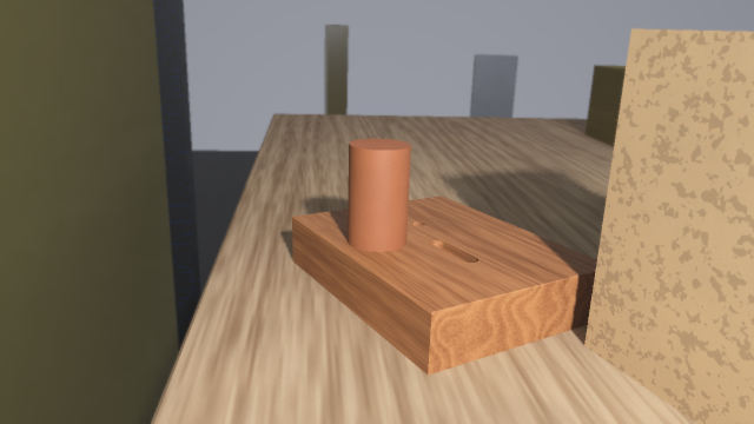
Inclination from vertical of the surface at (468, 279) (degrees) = 90
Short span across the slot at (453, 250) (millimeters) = 8
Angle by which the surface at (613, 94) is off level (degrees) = 90
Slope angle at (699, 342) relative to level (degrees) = 90
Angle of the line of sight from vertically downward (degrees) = 73
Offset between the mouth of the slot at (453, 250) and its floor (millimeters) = 4
